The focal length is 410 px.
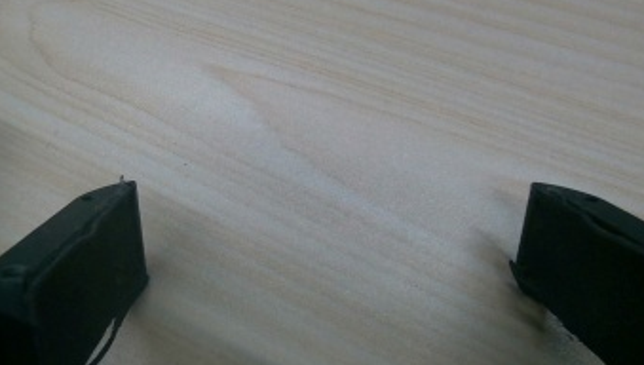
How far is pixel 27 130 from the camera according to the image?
0.364 feet

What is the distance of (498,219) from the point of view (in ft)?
0.350

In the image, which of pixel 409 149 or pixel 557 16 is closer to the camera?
pixel 409 149

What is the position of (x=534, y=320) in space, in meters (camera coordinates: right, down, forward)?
(0.047, 0.031, 0.096)

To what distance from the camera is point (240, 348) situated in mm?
90

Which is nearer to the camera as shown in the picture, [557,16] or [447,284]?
[447,284]

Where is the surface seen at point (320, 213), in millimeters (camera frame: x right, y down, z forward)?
(-1, 8, 105)

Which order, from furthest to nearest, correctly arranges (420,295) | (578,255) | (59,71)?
1. (59,71)
2. (420,295)
3. (578,255)

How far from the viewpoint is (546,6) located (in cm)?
14.1

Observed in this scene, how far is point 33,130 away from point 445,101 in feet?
0.391

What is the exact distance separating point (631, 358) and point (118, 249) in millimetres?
86

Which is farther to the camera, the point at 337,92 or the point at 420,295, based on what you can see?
the point at 337,92

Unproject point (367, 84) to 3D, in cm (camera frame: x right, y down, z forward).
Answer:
(1.3, -2.9, 12.3)

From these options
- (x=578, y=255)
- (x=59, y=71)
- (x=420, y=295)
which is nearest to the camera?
(x=578, y=255)

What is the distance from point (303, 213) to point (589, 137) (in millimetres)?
82

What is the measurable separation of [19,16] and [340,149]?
0.389 ft

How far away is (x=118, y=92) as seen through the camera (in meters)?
0.118

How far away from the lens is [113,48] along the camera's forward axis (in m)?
0.125

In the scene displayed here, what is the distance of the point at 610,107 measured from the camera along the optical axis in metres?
0.123

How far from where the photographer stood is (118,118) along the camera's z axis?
0.114 meters

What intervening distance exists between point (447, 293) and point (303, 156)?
49 millimetres

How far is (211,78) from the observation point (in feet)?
0.400

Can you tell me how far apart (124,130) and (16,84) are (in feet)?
0.133
